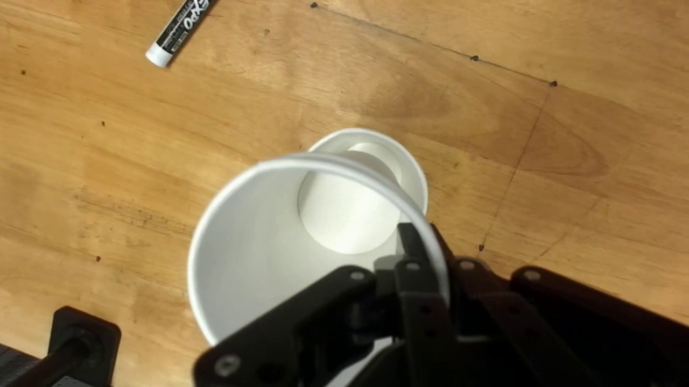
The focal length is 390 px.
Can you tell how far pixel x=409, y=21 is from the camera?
Around 33.5 cm
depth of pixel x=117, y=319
Around 43.5 cm
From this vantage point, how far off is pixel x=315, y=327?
Around 10.2 cm
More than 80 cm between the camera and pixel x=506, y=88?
No
